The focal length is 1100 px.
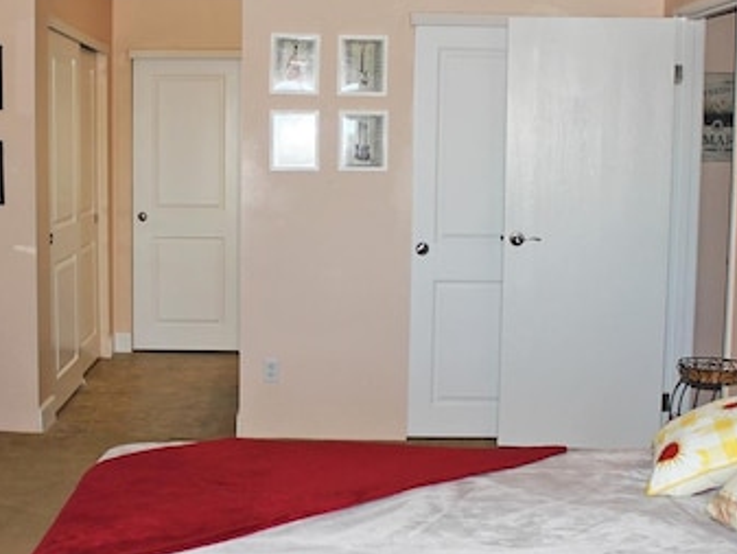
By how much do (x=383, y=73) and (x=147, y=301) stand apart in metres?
3.11

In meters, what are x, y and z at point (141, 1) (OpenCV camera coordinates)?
(-1.55, -1.88, 7.38)

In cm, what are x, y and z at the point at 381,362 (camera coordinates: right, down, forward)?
(6, 42, 542)

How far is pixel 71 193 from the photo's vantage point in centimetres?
624

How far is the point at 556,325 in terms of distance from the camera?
17.3 ft

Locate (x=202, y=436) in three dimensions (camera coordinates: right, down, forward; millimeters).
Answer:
(-841, 807, 5526)

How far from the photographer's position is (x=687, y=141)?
208 inches

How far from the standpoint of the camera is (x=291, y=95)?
5242 mm

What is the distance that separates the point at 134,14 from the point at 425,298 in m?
3.31

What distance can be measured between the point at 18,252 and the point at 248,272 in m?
1.13

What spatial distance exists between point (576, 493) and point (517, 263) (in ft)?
8.39

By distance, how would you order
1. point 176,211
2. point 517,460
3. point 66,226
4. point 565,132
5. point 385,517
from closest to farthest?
point 385,517, point 517,460, point 565,132, point 66,226, point 176,211

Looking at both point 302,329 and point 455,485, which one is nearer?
point 455,485

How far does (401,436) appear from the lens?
18.0 ft

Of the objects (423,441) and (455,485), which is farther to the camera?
(423,441)

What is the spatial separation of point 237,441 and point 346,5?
2717 mm

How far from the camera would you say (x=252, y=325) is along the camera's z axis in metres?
5.34

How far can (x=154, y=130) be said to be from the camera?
24.7 feet

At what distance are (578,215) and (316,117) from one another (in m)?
1.32

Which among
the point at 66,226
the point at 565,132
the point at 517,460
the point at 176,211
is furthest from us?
the point at 176,211

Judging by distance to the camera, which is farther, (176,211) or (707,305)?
(176,211)

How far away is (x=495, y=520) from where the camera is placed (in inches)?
99.9

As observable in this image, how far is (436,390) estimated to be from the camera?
5.49 m
